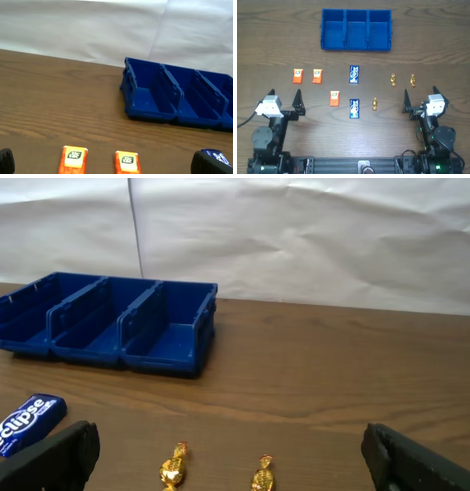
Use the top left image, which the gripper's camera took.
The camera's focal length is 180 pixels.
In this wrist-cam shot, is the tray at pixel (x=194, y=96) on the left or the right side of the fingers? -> My answer: right.
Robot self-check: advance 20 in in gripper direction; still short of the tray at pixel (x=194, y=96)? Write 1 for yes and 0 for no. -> 0
